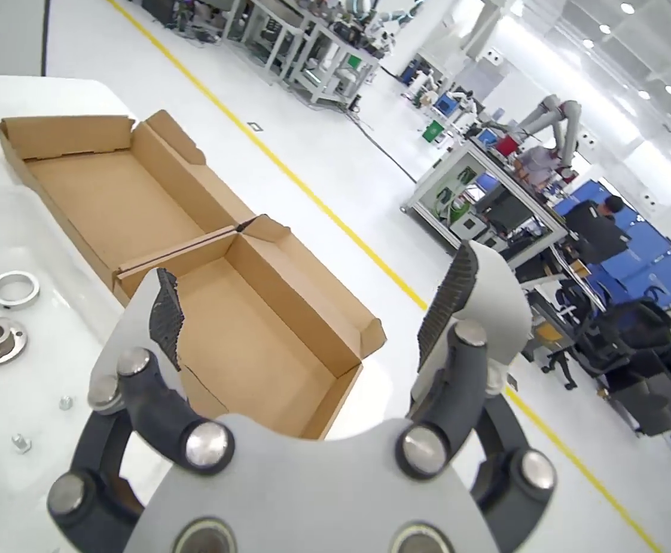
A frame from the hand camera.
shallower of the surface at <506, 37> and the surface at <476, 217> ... the surface at <476, 217>
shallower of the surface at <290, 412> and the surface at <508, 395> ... the surface at <290, 412>
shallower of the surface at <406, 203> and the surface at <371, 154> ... the surface at <406, 203>
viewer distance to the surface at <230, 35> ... 3.36 m
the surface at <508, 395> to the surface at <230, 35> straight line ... 4.95 m
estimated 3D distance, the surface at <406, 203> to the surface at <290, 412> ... 2.97 m
